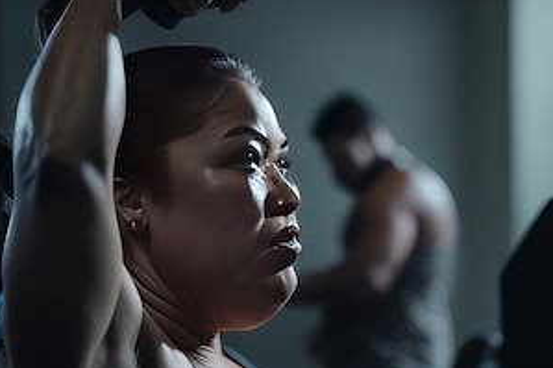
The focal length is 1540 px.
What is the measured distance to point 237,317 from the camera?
55.8 inches

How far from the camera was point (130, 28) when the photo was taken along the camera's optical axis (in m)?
6.66

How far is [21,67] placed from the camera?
22.8 ft

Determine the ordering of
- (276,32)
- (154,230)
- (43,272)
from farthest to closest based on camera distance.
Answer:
(276,32), (154,230), (43,272)

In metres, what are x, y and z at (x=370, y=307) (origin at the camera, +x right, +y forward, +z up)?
(0.25, 4.13, -0.33)

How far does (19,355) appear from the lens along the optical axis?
117cm

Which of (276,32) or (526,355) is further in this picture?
(276,32)

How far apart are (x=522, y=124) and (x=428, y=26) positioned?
0.71 meters

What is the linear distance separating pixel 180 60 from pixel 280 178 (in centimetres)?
14

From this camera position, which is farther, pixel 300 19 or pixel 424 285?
pixel 300 19

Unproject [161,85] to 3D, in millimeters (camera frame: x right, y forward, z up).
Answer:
(-104, 1411, 89)

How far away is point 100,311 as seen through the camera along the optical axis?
3.86 ft

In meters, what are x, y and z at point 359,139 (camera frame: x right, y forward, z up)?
(0.24, 4.42, 0.13)

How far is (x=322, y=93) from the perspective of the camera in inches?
294

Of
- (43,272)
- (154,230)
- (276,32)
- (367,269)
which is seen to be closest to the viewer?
(43,272)

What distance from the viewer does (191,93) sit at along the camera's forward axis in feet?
4.62

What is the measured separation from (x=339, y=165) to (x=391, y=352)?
2.13 feet

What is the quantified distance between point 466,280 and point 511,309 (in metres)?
5.87

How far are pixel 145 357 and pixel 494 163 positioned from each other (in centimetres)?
650

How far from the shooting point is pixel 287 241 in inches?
55.8

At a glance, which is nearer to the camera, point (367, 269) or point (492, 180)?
point (367, 269)

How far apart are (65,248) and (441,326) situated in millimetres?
3124

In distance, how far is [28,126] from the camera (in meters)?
1.17
